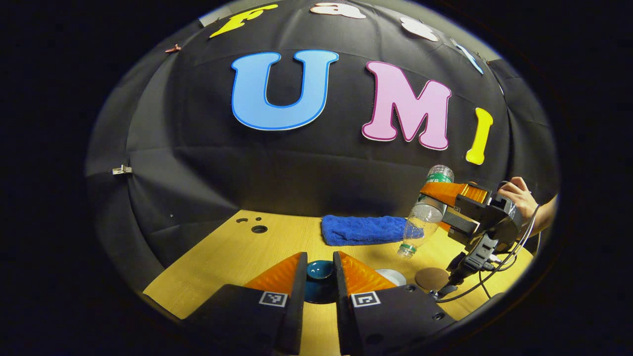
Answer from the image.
- the brown coaster at 431,278 compared to the surface at 307,206, nearer: the brown coaster at 431,278
- camera depth of the wooden table at 232,252: 0.325 m
- front-most of the dark teal teacup lid at 319,269, the folded blue towel at 363,230: the dark teal teacup lid
- the surface at 238,225 z-depth: 0.471 m
- 3D dist the dark teal teacup lid at 319,269 to the folded blue towel at 363,230: 0.404 m
- camera-to-surface at 218,211 distance: 0.543 m
